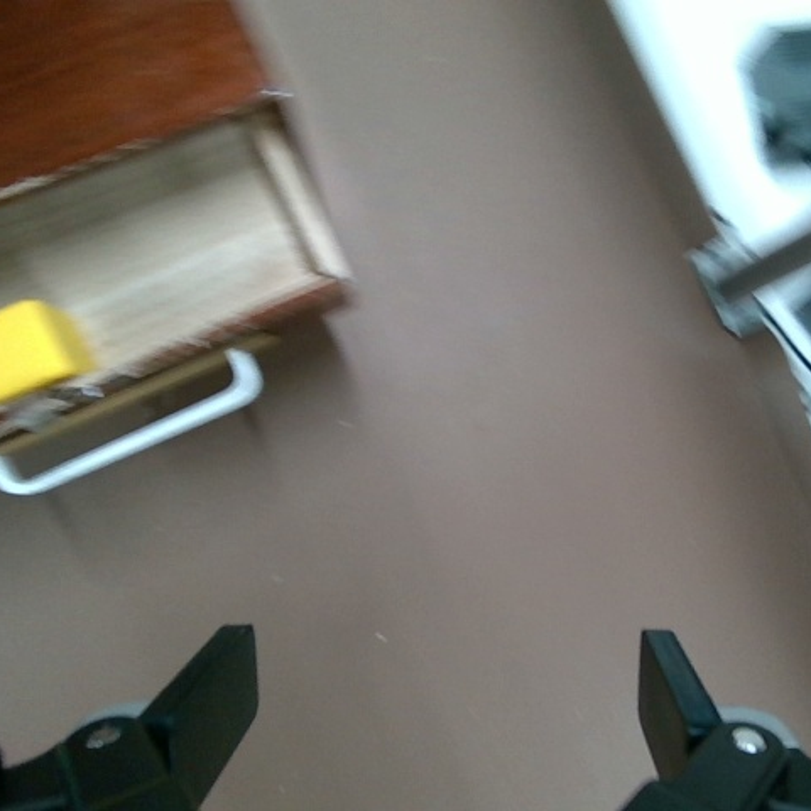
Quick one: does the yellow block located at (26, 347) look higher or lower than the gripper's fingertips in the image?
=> higher
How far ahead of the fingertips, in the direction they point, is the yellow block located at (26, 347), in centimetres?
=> roughly 23.9 centimetres
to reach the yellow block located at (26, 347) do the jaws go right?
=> no
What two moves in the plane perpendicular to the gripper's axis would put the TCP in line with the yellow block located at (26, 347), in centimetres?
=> left 27.1 centimetres / up 7.0 centimetres
